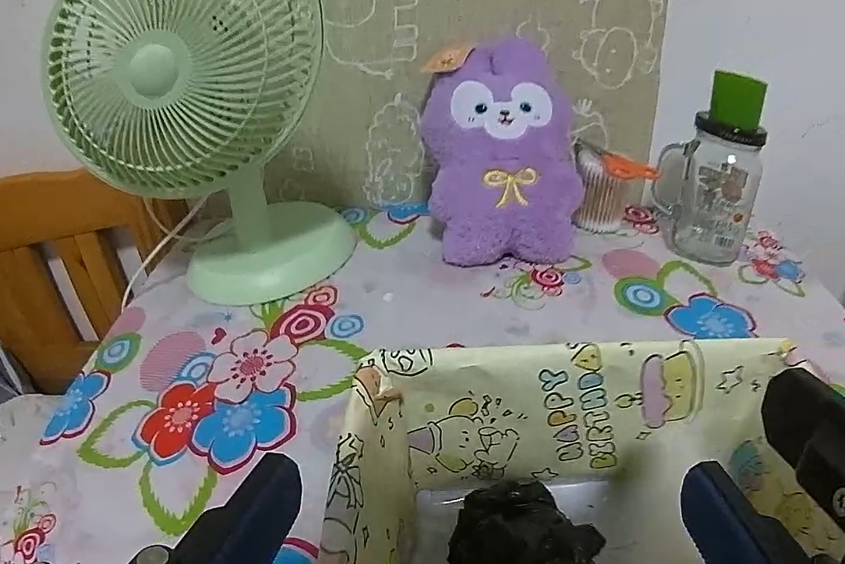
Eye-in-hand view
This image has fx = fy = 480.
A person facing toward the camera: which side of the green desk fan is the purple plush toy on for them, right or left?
Left
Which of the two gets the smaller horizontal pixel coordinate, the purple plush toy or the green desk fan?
The green desk fan
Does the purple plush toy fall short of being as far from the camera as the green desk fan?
No
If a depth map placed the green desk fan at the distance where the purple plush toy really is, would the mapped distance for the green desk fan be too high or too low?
Too high
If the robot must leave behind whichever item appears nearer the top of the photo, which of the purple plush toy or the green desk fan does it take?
The purple plush toy
